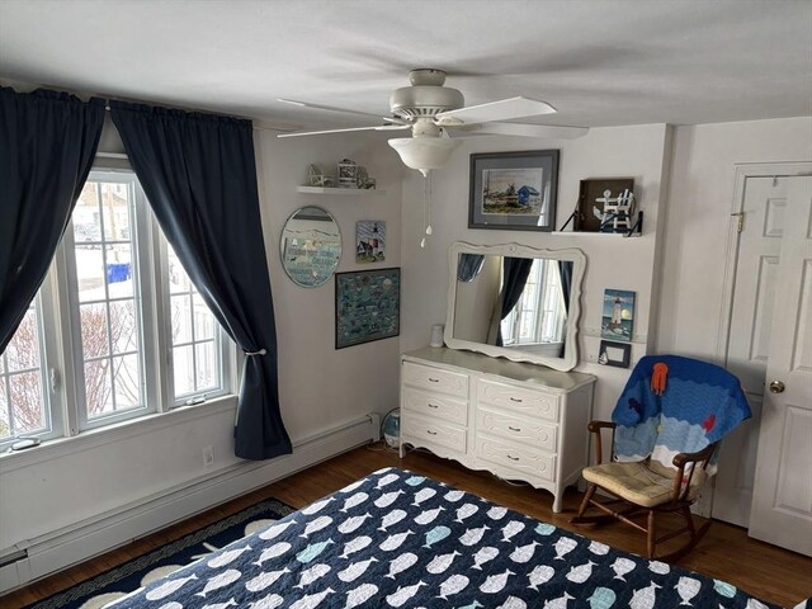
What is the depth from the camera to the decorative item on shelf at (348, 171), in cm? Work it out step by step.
Edge pixels: (347, 157), (347, 187)
True span parallel to the image plane ≈ 20.7 cm
Span in pixels = 187 - 157 = 30 px
Focal length ≈ 580 px
Distance from the camera = focal length * true span / span in pixels = 580 * 20.7 / 30 = 400.2 cm
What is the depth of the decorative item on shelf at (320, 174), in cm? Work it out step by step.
Edge pixels: (306, 179), (332, 180)
True span parallel to the image plane ≈ 17.8 cm
Span in pixels = sqrt((332 - 306)^2 + (180 - 179)^2) = 26 px
Distance from the camera = focal length * true span / span in pixels = 580 * 17.8 / 26 = 397.1 cm
